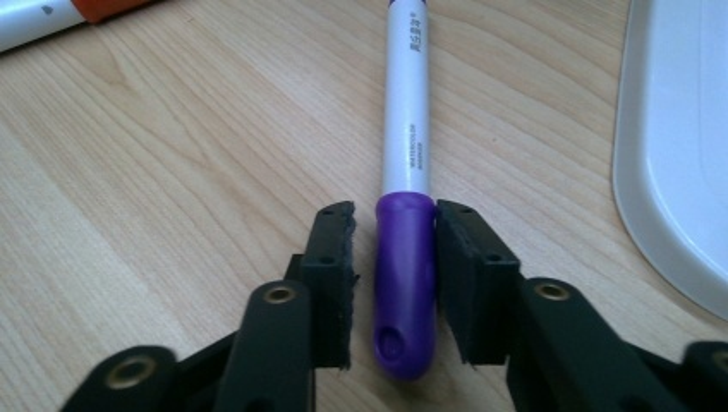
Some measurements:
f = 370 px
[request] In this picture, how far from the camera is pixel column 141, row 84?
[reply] 0.140 meters.
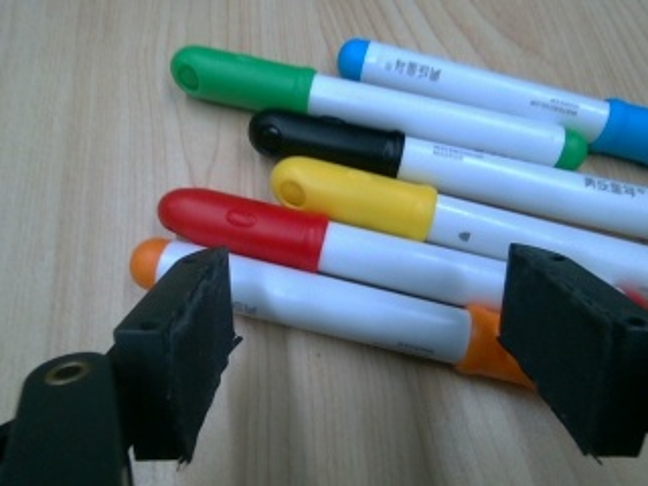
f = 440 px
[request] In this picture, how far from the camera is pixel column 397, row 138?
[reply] 0.129 meters.
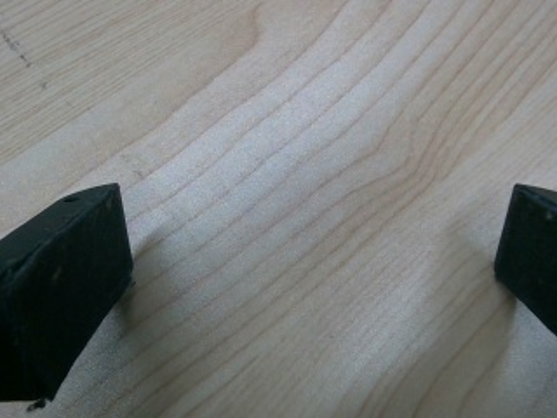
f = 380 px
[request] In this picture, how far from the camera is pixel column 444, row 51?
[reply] 0.121 meters.
